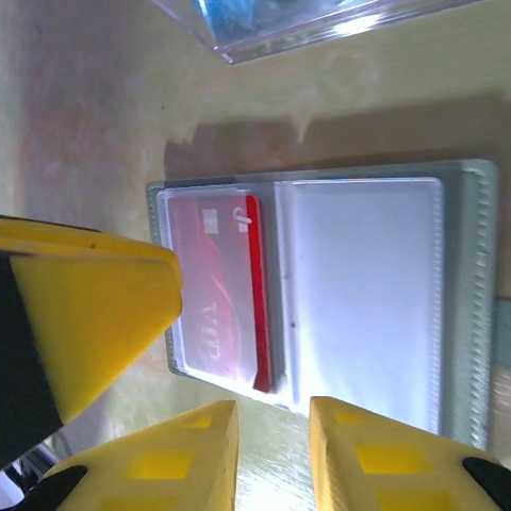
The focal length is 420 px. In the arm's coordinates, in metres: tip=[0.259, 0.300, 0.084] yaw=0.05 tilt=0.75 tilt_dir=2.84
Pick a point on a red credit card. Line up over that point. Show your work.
Red credit card: at (216, 242)
Spot straight below the gripper: (393, 335)
Gap right in the image ~ -0.080 m
Gap up in the image ~ 0.025 m
Image right, in the arm's axes = (cos(yaw), sin(yaw)) = (cos(0.05), sin(0.05)) = (0.999, 0.050)
Image up, in the arm's axes = (-sin(yaw), cos(yaw)) = (-0.050, 0.999)
Move = gap right * image right + gap up * image up = -0.080 * (0.999, 0.050) + 0.025 * (-0.050, 0.999) = (-0.081, 0.021) m
Target = tip + move = (0.259, 0.300) + (-0.081, 0.021) = (0.178, 0.321) m
Distance to move = sqrt((-0.081)**2 + 0.021**2) = 0.084 m
Lined up already (within 0.02 m)? 0.084 >= 0.02, so no
